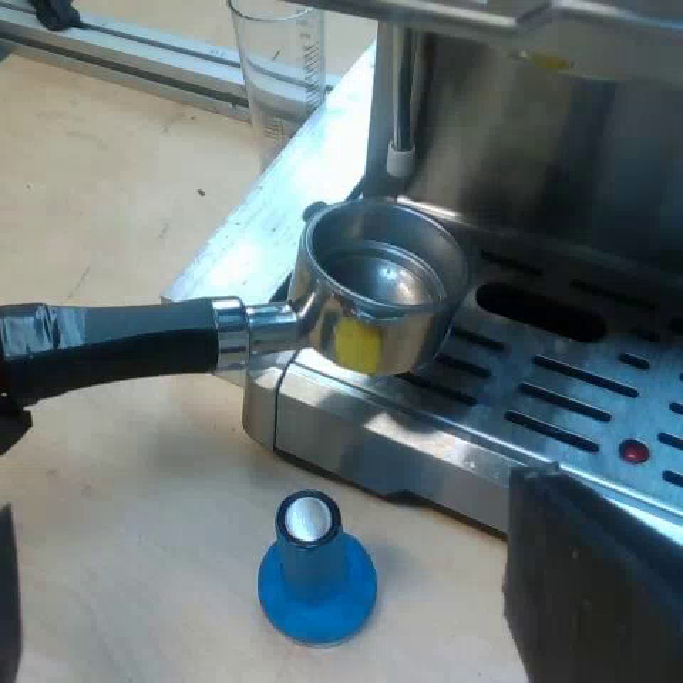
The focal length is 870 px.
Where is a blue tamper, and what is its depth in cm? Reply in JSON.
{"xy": [316, 569], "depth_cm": 33.0}
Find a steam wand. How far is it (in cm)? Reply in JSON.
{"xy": [399, 100], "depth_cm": 38.2}
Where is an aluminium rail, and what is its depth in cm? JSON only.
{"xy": [114, 57], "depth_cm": 60.7}
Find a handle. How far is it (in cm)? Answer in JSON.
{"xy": [114, 342], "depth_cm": 28.1}
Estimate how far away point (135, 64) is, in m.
0.60
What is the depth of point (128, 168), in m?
0.57
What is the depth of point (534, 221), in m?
0.40
